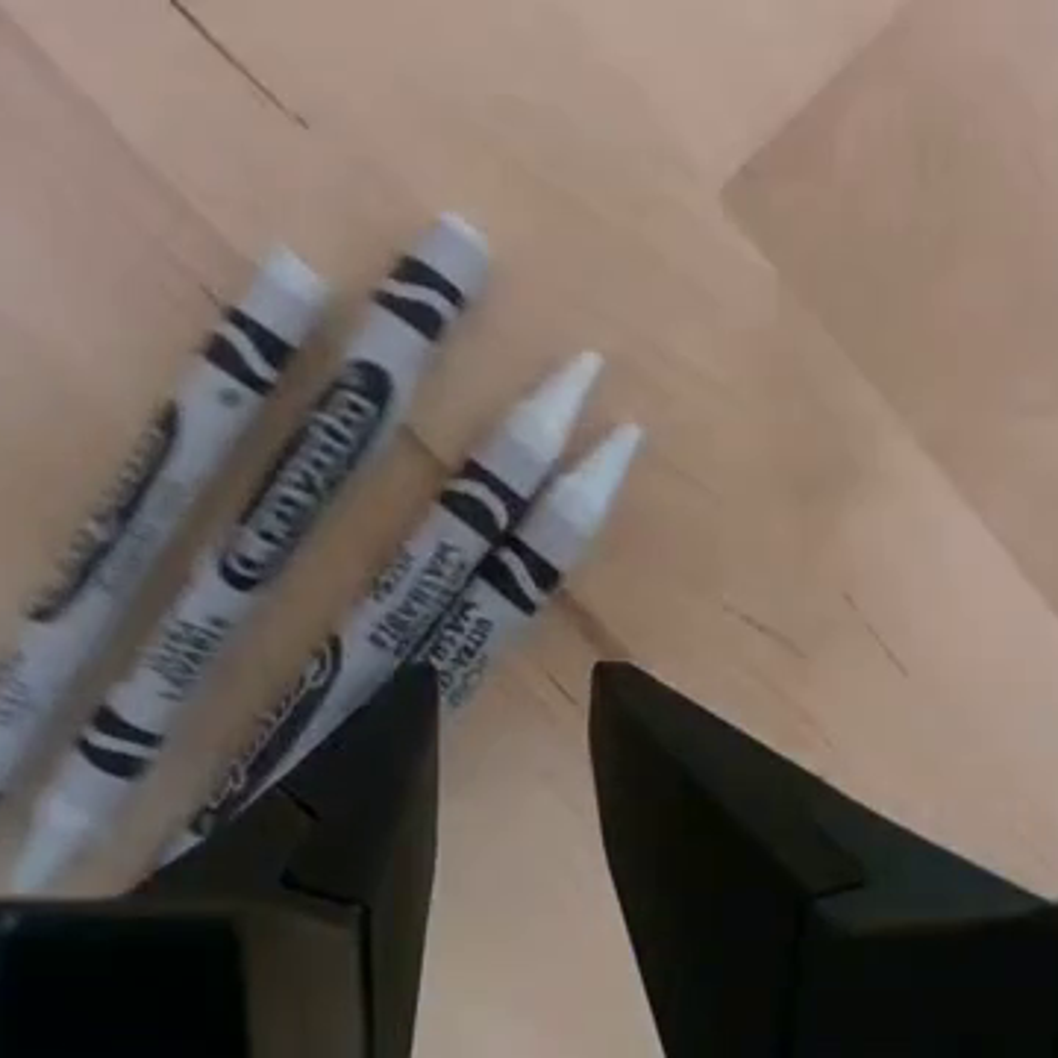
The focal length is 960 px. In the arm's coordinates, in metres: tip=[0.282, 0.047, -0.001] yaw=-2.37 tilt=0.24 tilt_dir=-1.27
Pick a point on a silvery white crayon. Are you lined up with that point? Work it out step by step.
Silvery white crayon: at (483, 501)
Going straight down, the gripper lands at: (511, 669)
Offset right in the picture ≈ -0.005 m
Offset up in the picture ≈ 0.023 m
Picture right, in the arm's axes = (cos(yaw), sin(yaw)) = (cos(-2.37), sin(-2.37)) = (-0.717, -0.697)
Picture up, in the arm's axes = (-sin(yaw), cos(yaw)) = (0.697, -0.717)
Move = offset right · picture right + offset up · picture up = -0.005 · (-0.717, -0.697) + 0.023 · (0.697, -0.717) = (0.020, -0.013) m
New position = tip + move = (0.282, 0.047) + (0.020, -0.013) = (0.302, 0.034) m
Length of the move = √(0.020² + (-0.013)²) = 0.024 m
Lined up (within 0.02 m)? 0.024 ≥ 0.02, so no
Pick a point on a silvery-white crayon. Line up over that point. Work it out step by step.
Silvery-white crayon: at (201, 421)
Going straight down, the gripper lands at: (511, 669)
Offset right in the picture ≈ -0.036 m
Offset up in the picture ≈ 0.031 m
Picture right, in the arm's axes = (cos(yaw), sin(yaw)) = (cos(-2.37), sin(-2.37)) = (-0.717, -0.697)
Picture up, in the arm's axes = (-sin(yaw), cos(yaw)) = (0.697, -0.717)
Move = offset right · picture right + offset up · picture up = -0.036 · (-0.717, -0.697) + 0.031 · (0.697, -0.717) = (0.047, 0.003) m
New position = tip + move = (0.282, 0.047) + (0.047, 0.003) = (0.329, 0.050) m
Length of the move = √(0.047² + 0.003²) = 0.047 m
Lined up before the move (within 0.02 m)? 0.047 ≥ 0.02, so no
